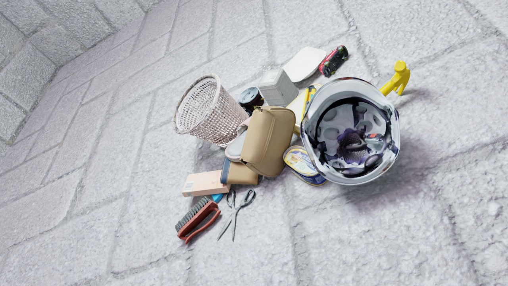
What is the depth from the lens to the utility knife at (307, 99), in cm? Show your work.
Edge pixels: (316, 88), (301, 119)
True size across the line of sight ≈ 10.2 cm
Size in pixels = √((316 - 301)² + (119 - 88)²) = 34 px
Focal length ≈ 360 px
Depth = focal length · true size / size in pixels = 360 · 10.2 / 34 = 108.0 cm
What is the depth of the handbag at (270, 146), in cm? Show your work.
Edge pixels: (278, 106), (259, 174)
True size across the line of sight ≈ 20.4 cm
Size in pixels = √((278 - 259)² + (174 - 106)²) = 71 px
Depth = focal length · true size / size in pixels = 360 · 20.4 / 71 = 103.4 cm
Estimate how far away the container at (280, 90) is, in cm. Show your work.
Edge pixels: (264, 72), (288, 104)
True size across the line of sight ≈ 13.8 cm
Size in pixels = √((288 - 264)² + (104 - 72)²) = 40 px
Depth = focal length · true size / size in pixels = 360 · 13.8 / 40 = 124.2 cm
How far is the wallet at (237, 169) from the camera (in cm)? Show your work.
Edge pixels: (220, 176), (258, 176)
True size across the line of sight ≈ 11.5 cm
Size in pixels = 258 - 220 = 38 px
Depth = focal length · true size / size in pixels = 360 · 11.5 / 38 = 108.9 cm
